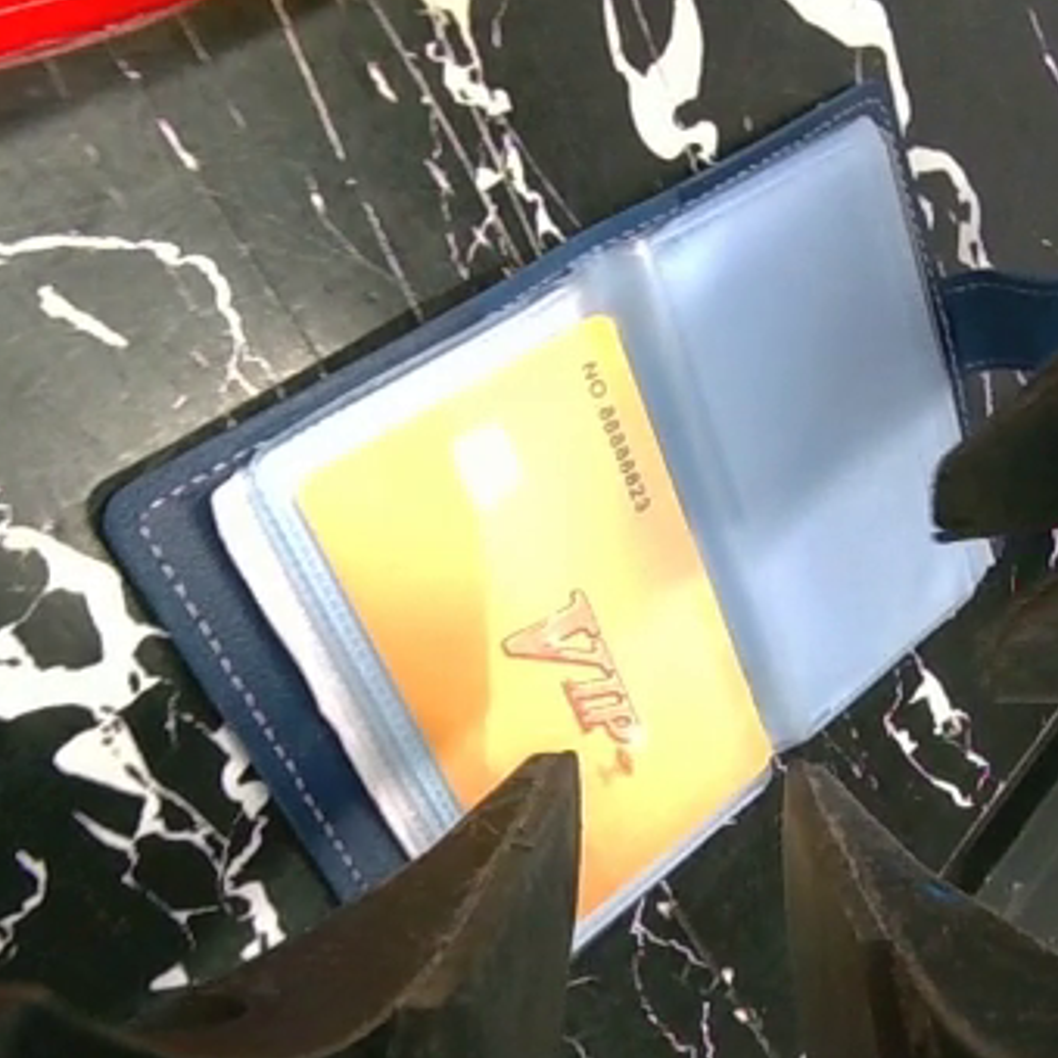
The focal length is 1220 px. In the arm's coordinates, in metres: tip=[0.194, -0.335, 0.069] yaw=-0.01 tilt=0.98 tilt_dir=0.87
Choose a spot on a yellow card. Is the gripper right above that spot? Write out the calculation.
Yellow card: at (511, 552)
Spot straight below the gripper: (478, 722)
Gap right in the image ≈ 0.006 m
Gap up in the image ≈ 0.025 m
Image right, in the arm's axes = (cos(yaw), sin(yaw)) = (cos(-0.01), sin(-0.01)) = (1.000, -0.010)
Image up, in the arm's axes = (-sin(yaw), cos(yaw)) = (0.010, 1.000)
Move = gap right × image right + gap up × image up = 0.006 × (1.000, -0.010) + 0.025 × (0.010, 1.000) = (0.006, 0.025) m
New position = tip + move = (0.194, -0.335) + (0.006, 0.025) = (0.200, -0.310) m
Distance to move = √(0.006² + 0.025²) = 0.026 m
Lined up (within 0.02 m)? 0.026 ≥ 0.02, so no
